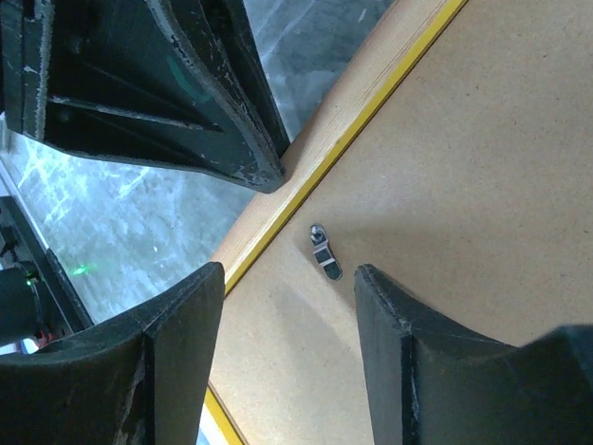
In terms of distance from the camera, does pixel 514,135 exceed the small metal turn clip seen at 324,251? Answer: No.
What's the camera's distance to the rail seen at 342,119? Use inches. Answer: 5.5 in.
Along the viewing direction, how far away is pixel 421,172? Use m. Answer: 0.135 m.
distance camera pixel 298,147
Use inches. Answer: 6.0 in.
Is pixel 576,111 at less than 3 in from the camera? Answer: No.
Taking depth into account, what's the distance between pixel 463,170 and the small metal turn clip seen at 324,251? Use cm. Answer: 6.0 cm.
